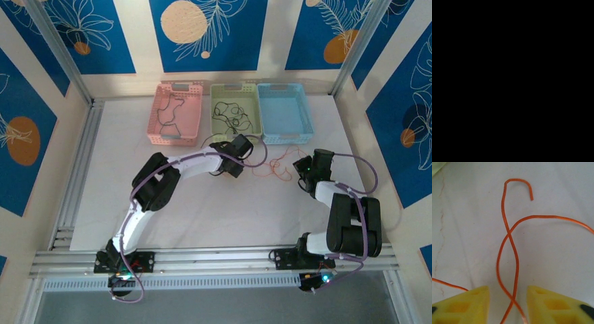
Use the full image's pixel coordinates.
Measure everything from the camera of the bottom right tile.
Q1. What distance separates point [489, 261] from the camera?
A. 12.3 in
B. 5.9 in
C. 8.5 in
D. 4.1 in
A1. D

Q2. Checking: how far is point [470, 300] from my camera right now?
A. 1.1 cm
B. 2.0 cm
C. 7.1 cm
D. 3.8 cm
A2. C

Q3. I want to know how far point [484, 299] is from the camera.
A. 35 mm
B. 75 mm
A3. B

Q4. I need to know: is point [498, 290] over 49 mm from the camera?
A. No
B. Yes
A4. B

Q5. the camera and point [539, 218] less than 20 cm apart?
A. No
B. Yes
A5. B

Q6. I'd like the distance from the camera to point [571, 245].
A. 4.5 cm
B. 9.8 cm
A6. B

